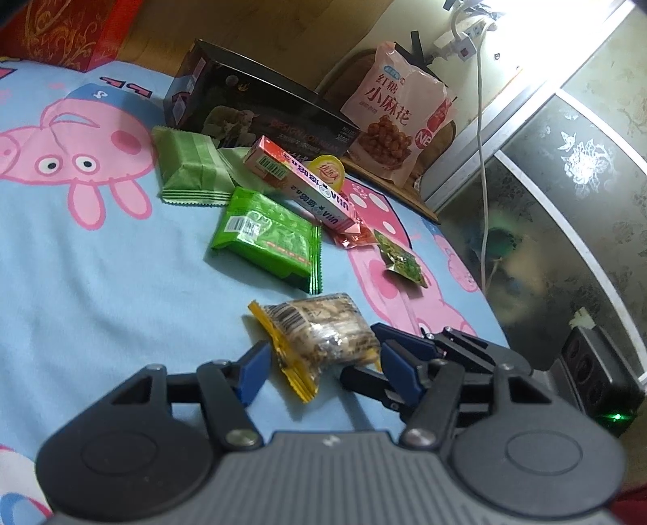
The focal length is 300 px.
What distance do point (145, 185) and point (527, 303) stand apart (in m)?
0.724

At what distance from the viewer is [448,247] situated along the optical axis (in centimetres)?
57.3

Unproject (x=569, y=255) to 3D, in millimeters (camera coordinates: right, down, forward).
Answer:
(527, -49, 509)

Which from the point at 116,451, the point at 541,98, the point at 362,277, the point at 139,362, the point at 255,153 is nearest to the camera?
the point at 116,451

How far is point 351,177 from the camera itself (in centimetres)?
45.9

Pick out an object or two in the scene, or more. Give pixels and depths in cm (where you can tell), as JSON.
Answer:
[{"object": "clear nut packet", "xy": [324, 337]}, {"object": "cartoon-pig bedsheet", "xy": [101, 291], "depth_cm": 11.5}]

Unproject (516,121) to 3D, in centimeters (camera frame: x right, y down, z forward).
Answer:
(48.3, -40.6, 59.6)

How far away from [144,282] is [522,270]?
0.720 m

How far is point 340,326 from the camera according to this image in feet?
0.544

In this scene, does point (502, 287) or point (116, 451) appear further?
point (502, 287)

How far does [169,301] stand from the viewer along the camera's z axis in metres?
0.140

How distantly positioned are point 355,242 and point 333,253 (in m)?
0.042

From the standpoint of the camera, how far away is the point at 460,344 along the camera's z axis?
0.722ft

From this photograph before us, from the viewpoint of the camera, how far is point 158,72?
1.016ft

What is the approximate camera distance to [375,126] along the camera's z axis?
48.2 centimetres

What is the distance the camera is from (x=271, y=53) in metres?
0.391

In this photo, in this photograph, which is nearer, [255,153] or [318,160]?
[255,153]

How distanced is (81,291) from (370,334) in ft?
0.527
